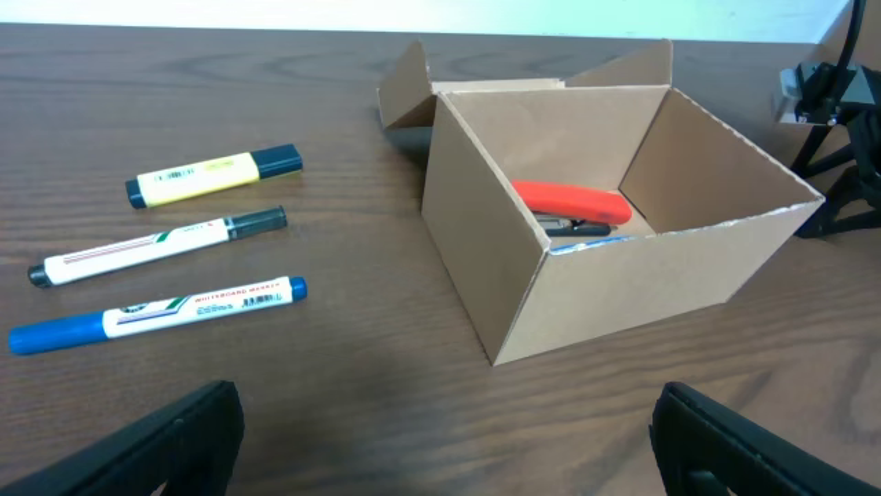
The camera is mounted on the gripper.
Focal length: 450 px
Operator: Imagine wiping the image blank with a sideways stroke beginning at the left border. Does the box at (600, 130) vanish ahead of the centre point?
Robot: no
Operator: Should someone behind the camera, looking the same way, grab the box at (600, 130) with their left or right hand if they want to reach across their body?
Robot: left
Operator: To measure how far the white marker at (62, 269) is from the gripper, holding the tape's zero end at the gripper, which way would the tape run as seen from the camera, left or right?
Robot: left
